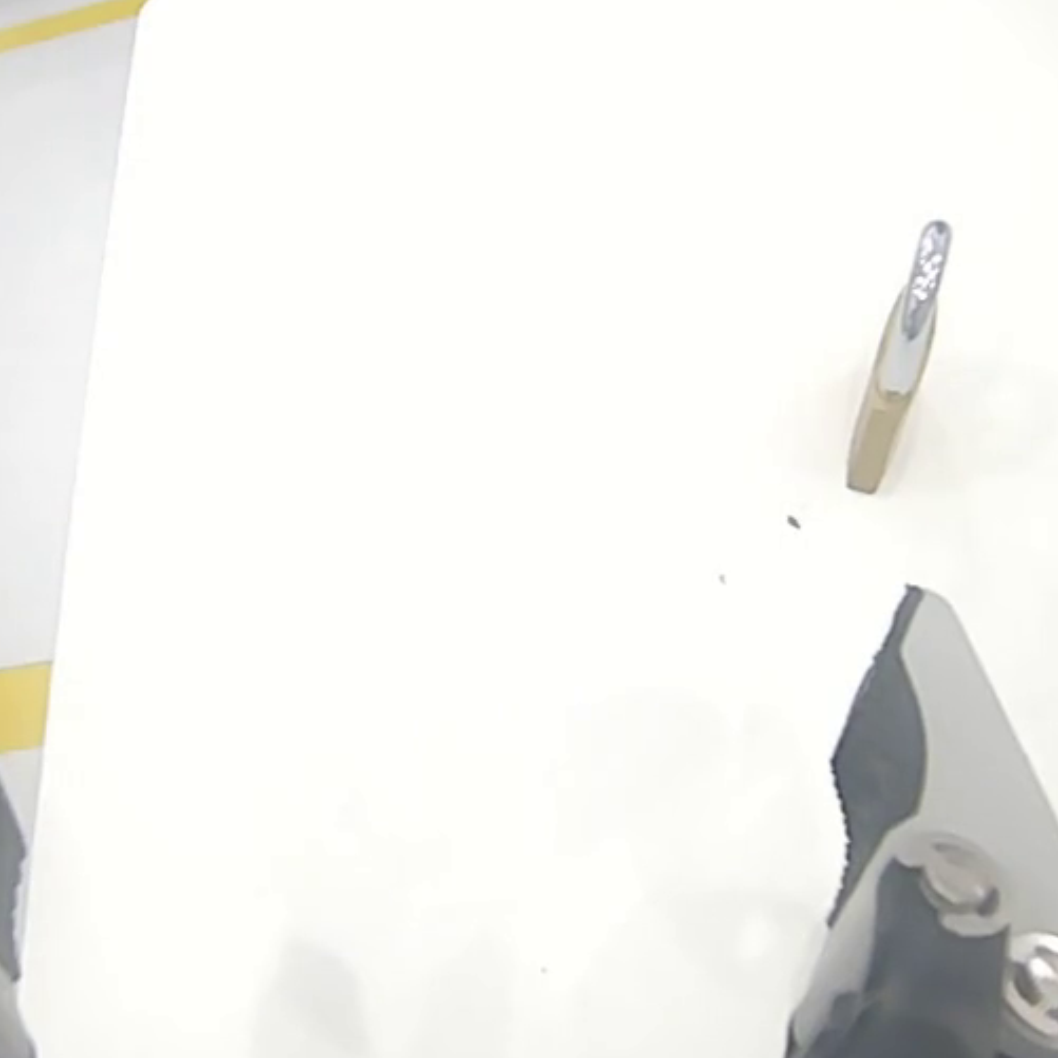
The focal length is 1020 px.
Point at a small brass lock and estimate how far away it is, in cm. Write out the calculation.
Location: (892, 408)
Endpoints: (860, 493), (943, 222)
Apparent size = √((943 − 860)² + (493 − 222)²) = 283 px
Real size ≈ 6.9 cm
Depth = focal length × real size ÷ apparent size = 1020 × 6.9 ÷ 283 = 24.9 cm
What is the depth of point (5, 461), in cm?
138.4
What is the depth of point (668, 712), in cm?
25.0
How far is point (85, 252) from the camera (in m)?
1.619
